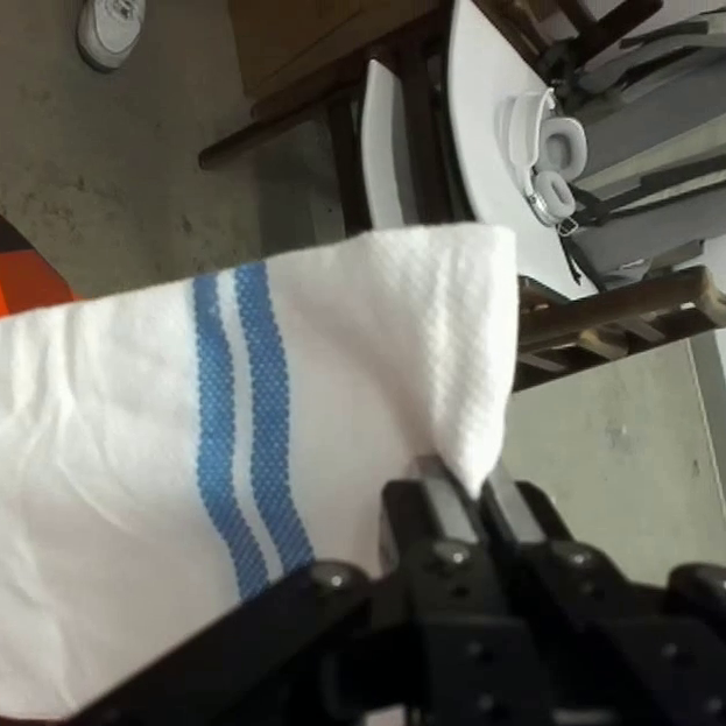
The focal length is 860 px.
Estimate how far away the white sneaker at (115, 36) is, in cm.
143.8
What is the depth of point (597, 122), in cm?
157.5
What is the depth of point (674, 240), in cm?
151.4
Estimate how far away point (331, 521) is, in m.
0.187
